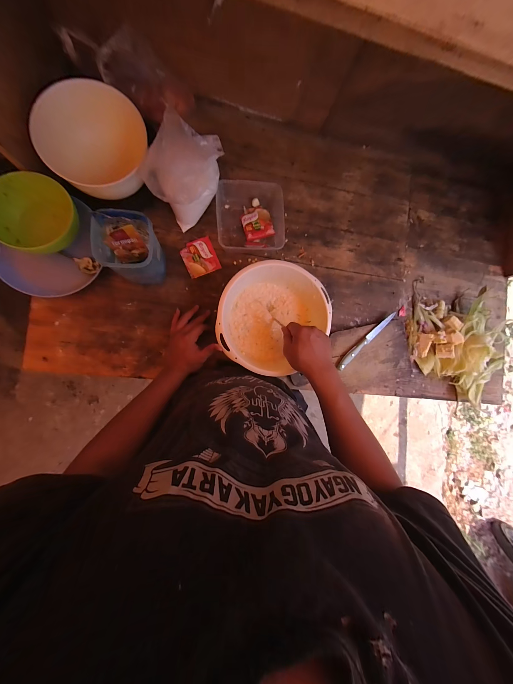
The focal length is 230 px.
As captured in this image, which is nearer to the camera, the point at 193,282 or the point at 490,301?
the point at 193,282

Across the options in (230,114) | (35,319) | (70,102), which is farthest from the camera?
(230,114)

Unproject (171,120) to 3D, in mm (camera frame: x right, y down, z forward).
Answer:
(-141, -368, 379)

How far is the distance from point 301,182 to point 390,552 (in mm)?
714

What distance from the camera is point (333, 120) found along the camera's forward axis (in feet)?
1.840

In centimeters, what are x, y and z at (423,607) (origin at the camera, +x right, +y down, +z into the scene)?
(11.1, 17.7, 15.3)

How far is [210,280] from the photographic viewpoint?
0.568 metres

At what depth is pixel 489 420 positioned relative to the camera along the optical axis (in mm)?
1640

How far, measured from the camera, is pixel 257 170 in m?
0.575

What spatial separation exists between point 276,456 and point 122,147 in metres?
0.635

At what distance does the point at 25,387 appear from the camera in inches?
45.36

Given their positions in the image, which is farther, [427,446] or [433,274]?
[427,446]

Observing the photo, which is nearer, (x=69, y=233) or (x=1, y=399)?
(x=69, y=233)

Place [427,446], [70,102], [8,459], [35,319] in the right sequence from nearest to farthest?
[70,102], [35,319], [8,459], [427,446]

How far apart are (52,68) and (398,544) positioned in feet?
2.922

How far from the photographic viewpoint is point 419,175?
64.7 cm

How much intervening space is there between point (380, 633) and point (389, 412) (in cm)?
160.6

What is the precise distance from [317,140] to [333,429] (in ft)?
2.309

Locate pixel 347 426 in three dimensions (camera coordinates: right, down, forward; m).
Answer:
(0.156, 0.145, 0.391)

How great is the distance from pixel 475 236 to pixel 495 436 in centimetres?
174.9

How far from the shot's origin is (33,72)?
0.411m

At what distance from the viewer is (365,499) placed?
21.7 cm

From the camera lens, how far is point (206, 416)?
30.9 centimetres
